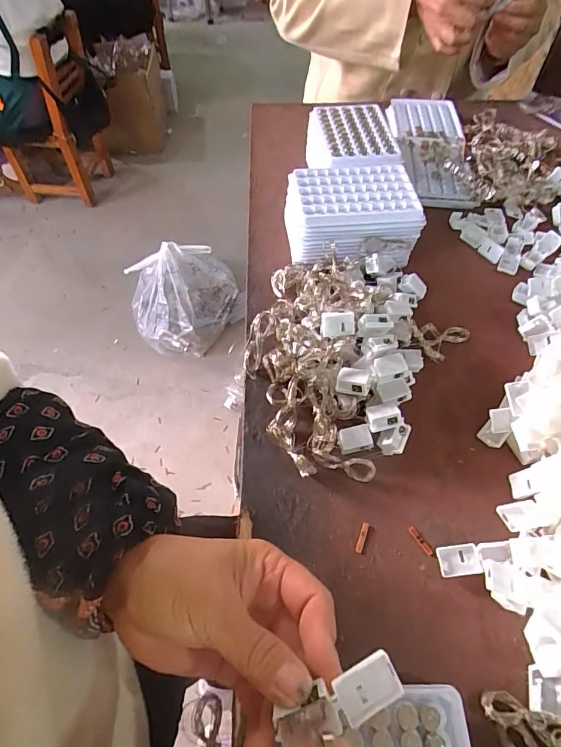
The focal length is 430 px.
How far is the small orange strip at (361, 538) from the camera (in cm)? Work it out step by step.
Endpoints: (367, 522), (358, 554)
Real size ~ 2.4 cm
Size in pixels = sqrt((367 - 358)**2 + (554 - 522)**2) = 33 px
Depth = focal length * real size / size in pixels = 430 * 2.4 / 33 = 31.3 cm
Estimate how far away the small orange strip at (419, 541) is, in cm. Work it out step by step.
Endpoints: (409, 527), (433, 556)
Real size ~ 2.8 cm
Size in pixels = sqrt((433 - 409)**2 + (556 - 527)**2) = 38 px
Depth = focal length * real size / size in pixels = 430 * 2.8 / 38 = 31.7 cm
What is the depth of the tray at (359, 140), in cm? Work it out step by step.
Endpoints: (305, 155), (400, 150)
Real size ~ 11.5 cm
Size in pixels = sqrt((400 - 305)**2 + (155 - 150)**2) = 95 px
Depth = focal length * real size / size in pixels = 430 * 11.5 / 95 = 52.1 cm
